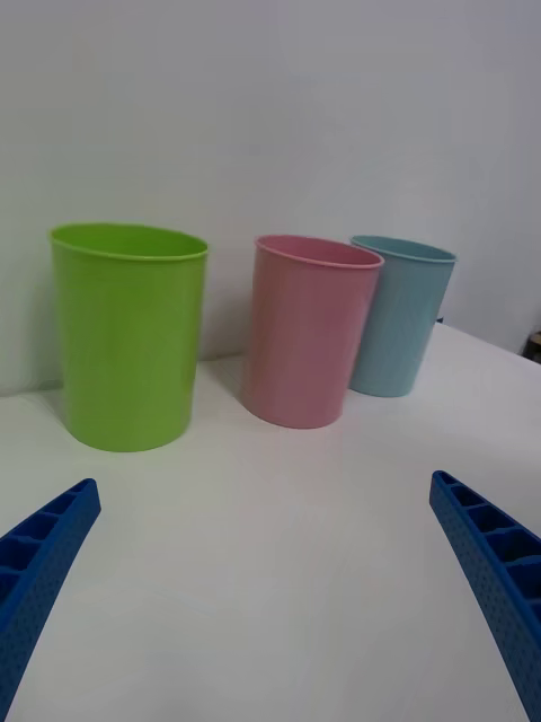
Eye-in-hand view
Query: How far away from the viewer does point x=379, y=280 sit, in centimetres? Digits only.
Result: 63
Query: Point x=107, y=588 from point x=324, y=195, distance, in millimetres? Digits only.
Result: 628
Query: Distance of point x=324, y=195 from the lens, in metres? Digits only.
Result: 0.72
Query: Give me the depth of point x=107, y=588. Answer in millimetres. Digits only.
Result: 342
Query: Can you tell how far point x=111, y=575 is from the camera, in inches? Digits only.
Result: 14
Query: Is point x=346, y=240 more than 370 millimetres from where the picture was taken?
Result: Yes
